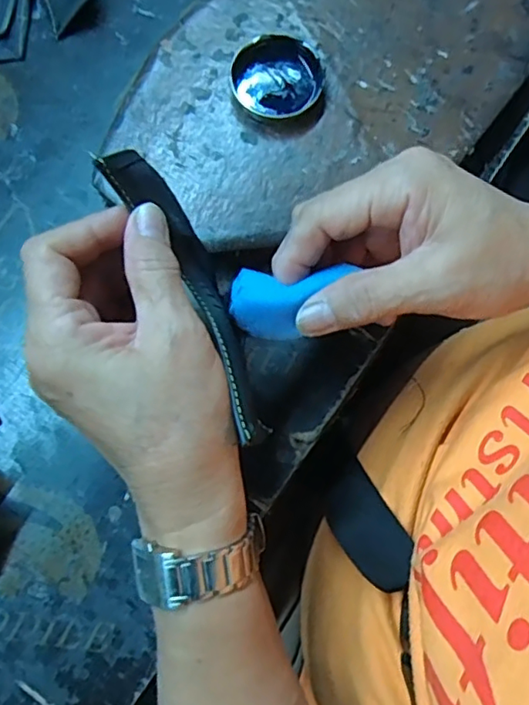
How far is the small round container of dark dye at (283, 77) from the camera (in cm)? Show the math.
Edge pixels: (230, 77), (324, 77)
Real size ≈ 5.2 cm
Size in pixels = 324 - 230 = 94 px
Focal length ≈ 570 px
Distance from the camera = focal length · real size / size in pixels = 570 · 5.2 / 94 = 31.5 cm
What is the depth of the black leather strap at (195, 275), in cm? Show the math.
Edge pixels: (112, 153), (258, 429)
Real size ≈ 13.0 cm
Size in pixels = √((258 - 112)² + (429 - 153)²) = 312 px
Distance from the camera = focal length · real size / size in pixels = 570 · 13.0 / 312 = 23.8 cm
